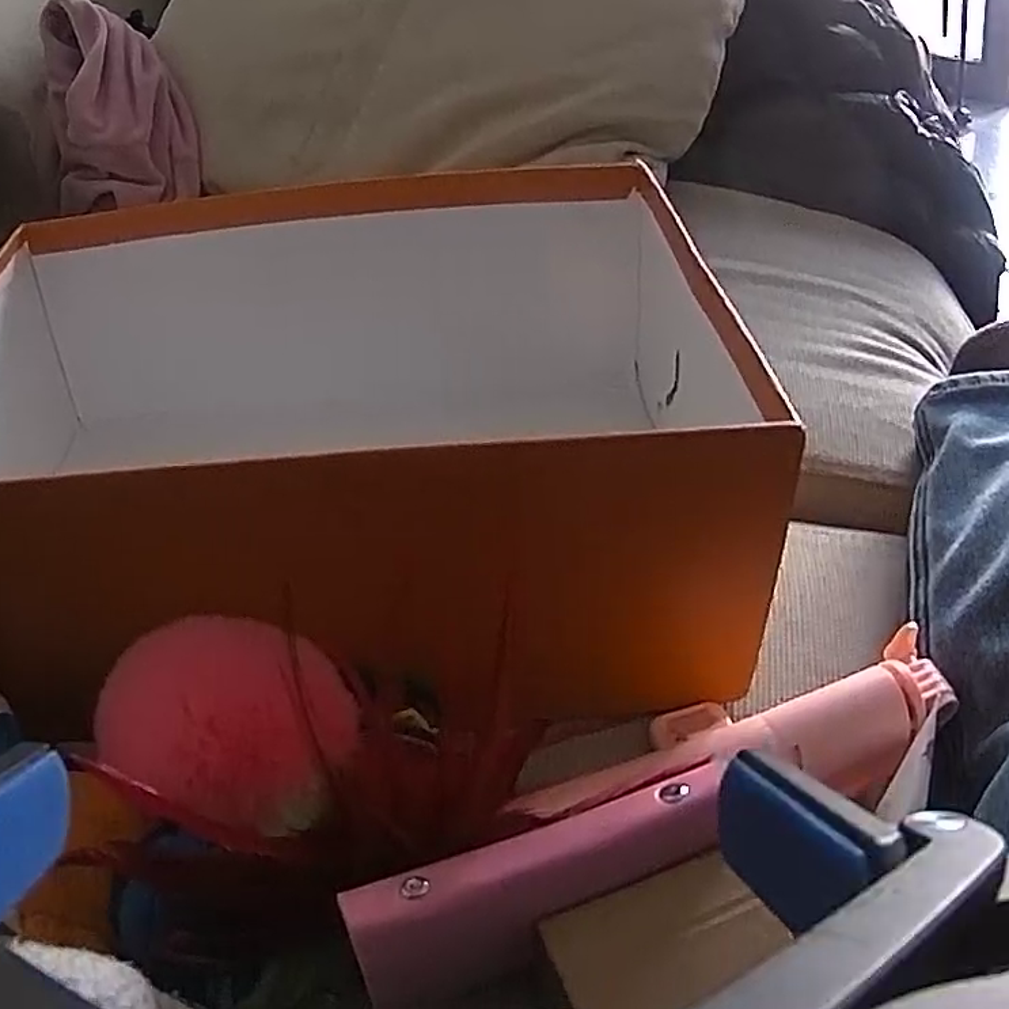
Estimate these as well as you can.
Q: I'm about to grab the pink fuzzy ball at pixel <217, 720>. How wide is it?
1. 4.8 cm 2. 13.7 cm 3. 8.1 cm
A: 3
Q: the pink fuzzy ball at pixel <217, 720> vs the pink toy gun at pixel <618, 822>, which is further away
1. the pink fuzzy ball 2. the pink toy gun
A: 1
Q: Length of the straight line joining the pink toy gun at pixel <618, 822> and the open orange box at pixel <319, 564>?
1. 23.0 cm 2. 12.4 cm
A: 2
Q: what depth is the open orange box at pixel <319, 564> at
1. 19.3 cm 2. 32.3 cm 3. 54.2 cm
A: 2
